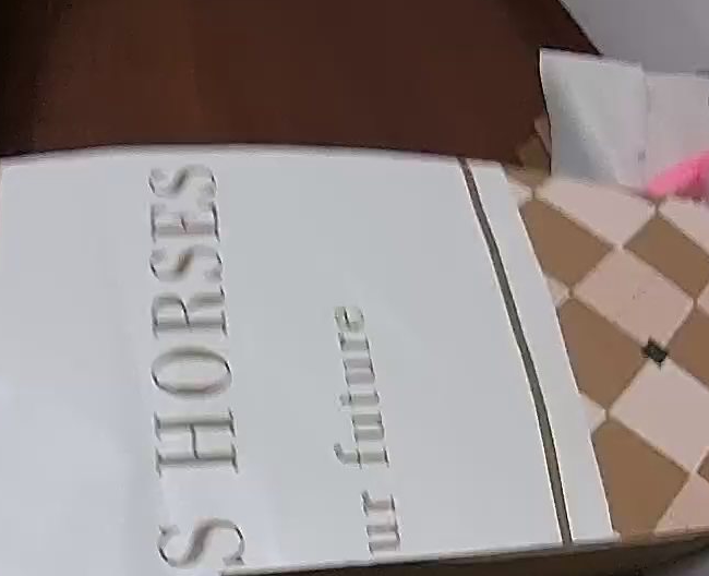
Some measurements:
**Is the surface at (391, 127) less than 0.55 m away from where the picture was taken?
A. No B. Yes**
A

**I want to know how far the surface at (579, 171) is from the camera.
A. 0.48 m B. 1.41 m C. 0.82 m**
C

**Of the surface at (0, 279) and the surface at (165, 74), which sits deeper in the scene?
A. the surface at (165, 74) B. the surface at (0, 279)**
A

**Ranking the surface at (26, 99) and the surface at (537, 493) by distance from the camera, which comes out farther?
A. the surface at (537, 493) B. the surface at (26, 99)**
B

**Compute the depth of the surface at (37, 291) in camera coordinates.
A. 0.50 m B. 0.25 m**
B

